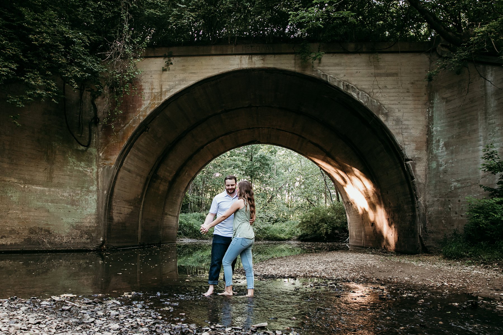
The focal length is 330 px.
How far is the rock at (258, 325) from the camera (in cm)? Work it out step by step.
Endpoints: (251, 326), (267, 324)
Actual size: about 16.0 cm
Size in pixels = sqrt((267 - 251)^2 + (326 - 324)^2) = 16 px
Depth = focal length * actual size / size in pixels = 330 * 16.0 / 16 = 330.0 cm
